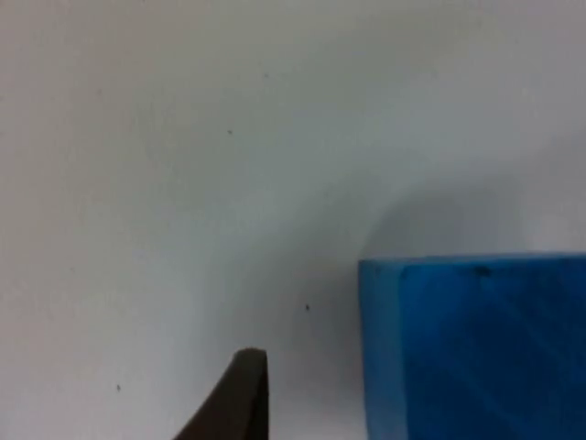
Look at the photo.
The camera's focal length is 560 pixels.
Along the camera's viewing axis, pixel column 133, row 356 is 15.0 centimetres out.
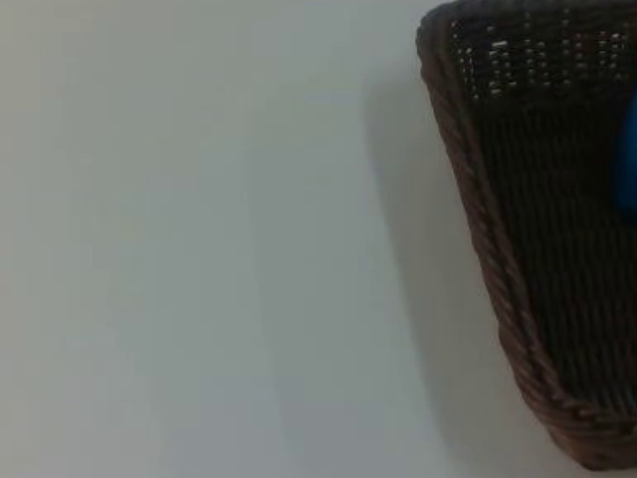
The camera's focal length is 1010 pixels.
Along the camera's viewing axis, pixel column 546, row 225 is 53.4 centimetres out.
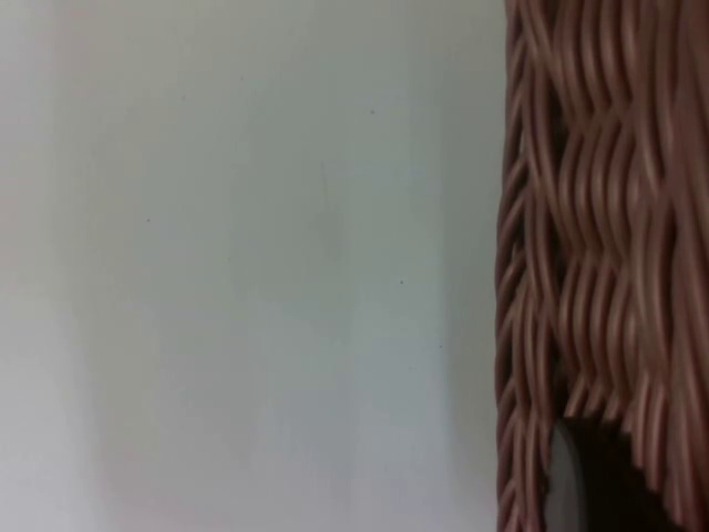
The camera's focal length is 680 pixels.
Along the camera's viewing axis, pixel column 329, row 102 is 25.0 centimetres out.
